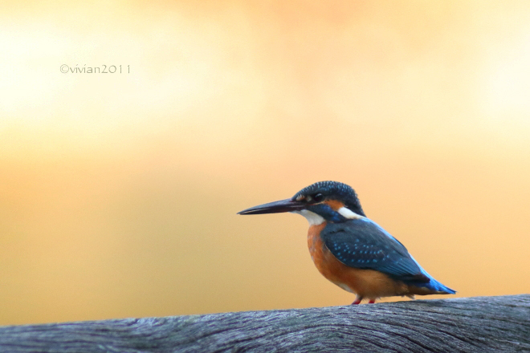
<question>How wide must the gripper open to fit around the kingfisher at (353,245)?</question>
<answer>4 cm, roughly.</answer>
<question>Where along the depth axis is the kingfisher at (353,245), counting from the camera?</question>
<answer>That's 44 cm.</answer>
